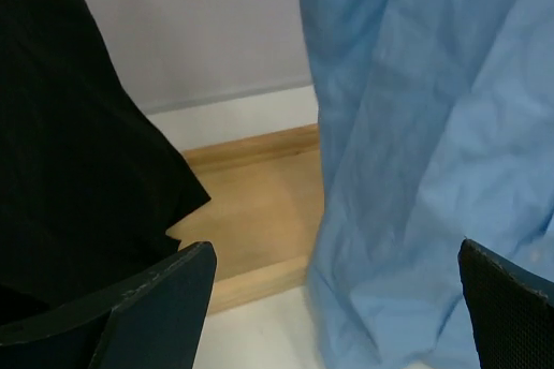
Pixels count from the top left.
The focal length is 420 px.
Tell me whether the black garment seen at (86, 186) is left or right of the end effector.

left

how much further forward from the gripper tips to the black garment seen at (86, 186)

12.9 centimetres

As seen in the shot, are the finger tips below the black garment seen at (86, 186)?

yes

